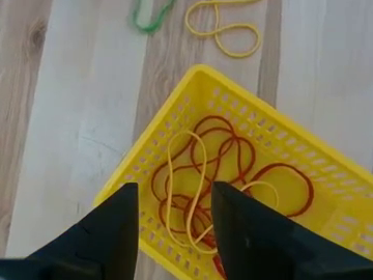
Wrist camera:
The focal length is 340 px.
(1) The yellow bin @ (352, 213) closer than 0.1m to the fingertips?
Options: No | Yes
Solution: No
